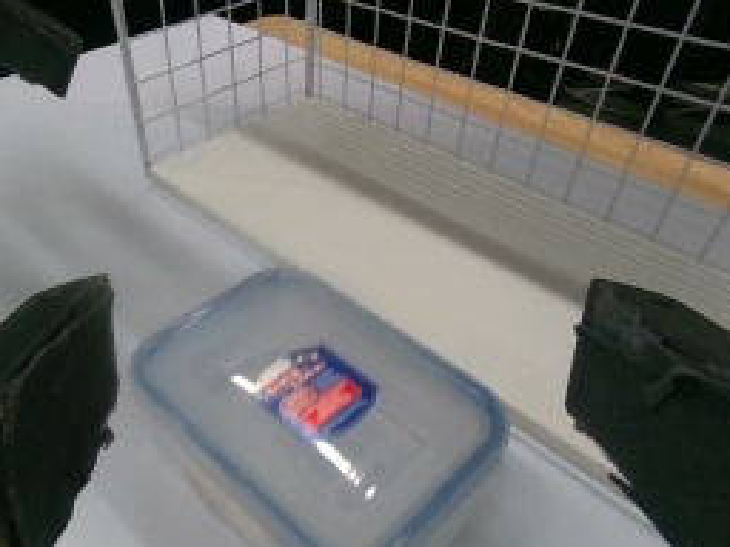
Query: Point column 497, row 252 and point column 312, row 55: how much farther off is the second one? Round it.
Result: 0.12 m.
Query: Point column 255, row 431 and point column 112, row 103: how much farther off is the second one? Round it.
Result: 0.29 m.
Query: Point column 27, row 286 and point column 412, row 95: how much farther off is the second one? Round it.
Result: 0.18 m.
Query: Can you tell how far the container at pixel column 317, row 423 is from the camera? Round it.
Result: 0.21 m.
Query: So how far is point column 27, row 286 from the container at pixel column 317, row 423? Round it.
Result: 0.21 m.
Query: From the camera, how far is point column 412, row 86? Round it.
Result: 0.52 m.
Query: What is the Euclidean distance between point column 312, row 55 and point column 412, row 86? Round it.
Result: 0.09 m.
